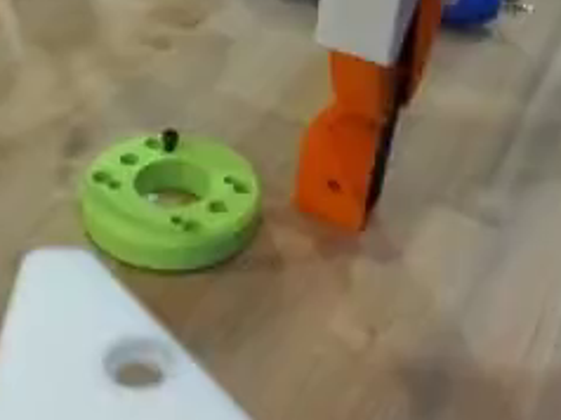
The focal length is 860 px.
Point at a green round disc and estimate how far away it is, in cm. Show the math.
Pixel: (170, 204)
Endpoints: (83, 202), (258, 202)
Apparent size = 258 - 83 = 175 px
Physical size ≈ 8.4 cm
Distance from the camera = focal length × physical size / apparent size = 860 × 8.4 / 175 = 41.3 cm
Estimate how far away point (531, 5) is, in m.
0.65
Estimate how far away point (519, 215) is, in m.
0.45
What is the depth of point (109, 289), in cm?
15.0
